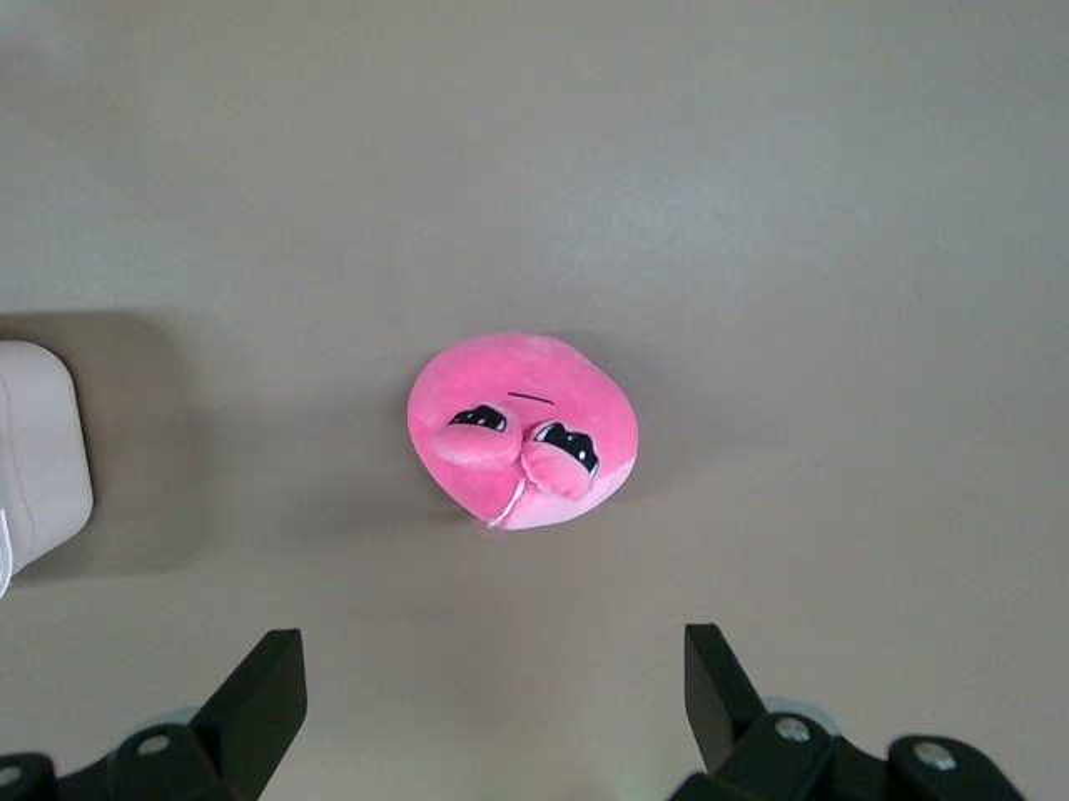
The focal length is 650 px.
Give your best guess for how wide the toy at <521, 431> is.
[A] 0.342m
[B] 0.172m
[B]
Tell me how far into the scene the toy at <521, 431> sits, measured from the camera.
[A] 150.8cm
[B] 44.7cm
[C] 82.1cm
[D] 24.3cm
[B]
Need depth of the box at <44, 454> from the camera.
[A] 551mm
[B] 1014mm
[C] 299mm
[A]
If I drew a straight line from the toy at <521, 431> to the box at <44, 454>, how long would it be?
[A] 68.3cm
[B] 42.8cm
[B]
